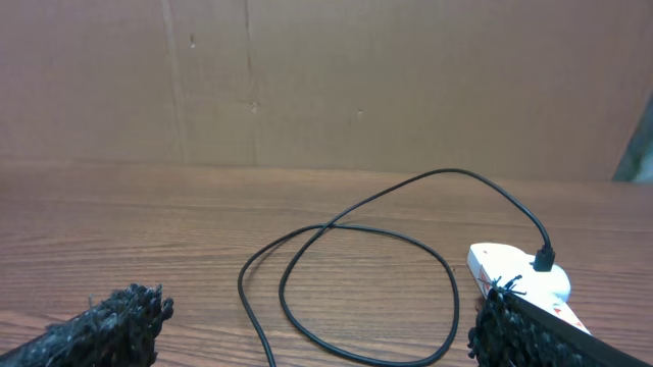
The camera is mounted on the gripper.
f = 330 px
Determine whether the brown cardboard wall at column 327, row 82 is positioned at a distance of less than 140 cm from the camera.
yes

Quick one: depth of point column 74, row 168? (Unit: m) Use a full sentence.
Point column 74, row 168 has a depth from the camera of 0.634 m.

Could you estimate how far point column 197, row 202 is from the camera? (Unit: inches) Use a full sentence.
The z-distance from the camera to point column 197, row 202 is 20.4 in.

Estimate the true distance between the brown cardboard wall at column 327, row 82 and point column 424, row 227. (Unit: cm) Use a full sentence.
distance from the brown cardboard wall at column 327, row 82 to point column 424, row 227 is roughly 29.7 cm

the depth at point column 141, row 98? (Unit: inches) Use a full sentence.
From the viewpoint of this photo, point column 141, row 98 is 24.0 in away.

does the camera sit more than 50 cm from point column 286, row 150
yes

